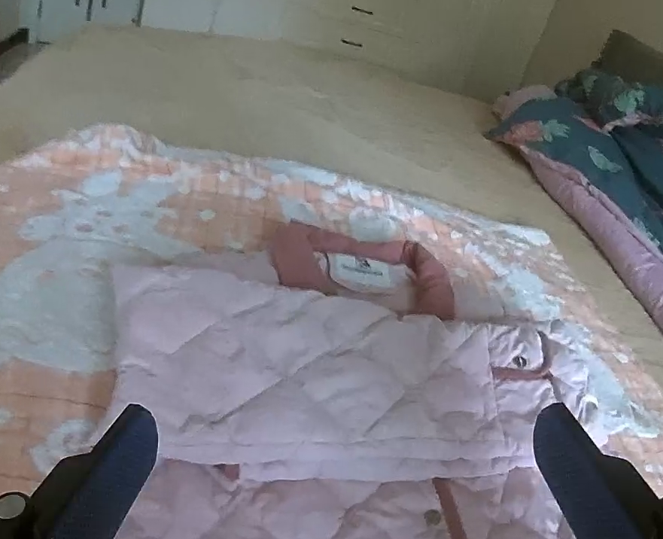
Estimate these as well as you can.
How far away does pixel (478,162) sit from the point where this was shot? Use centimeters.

116.0 centimeters from the camera.

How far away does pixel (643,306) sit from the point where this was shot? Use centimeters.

83.4 centimeters from the camera.

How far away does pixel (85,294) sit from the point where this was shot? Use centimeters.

43.9 centimeters from the camera.

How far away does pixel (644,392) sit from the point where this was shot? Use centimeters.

58.9 centimeters from the camera.

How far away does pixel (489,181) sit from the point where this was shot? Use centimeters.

107.0 centimeters from the camera.

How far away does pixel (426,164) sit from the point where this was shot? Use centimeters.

101.8 centimeters from the camera.

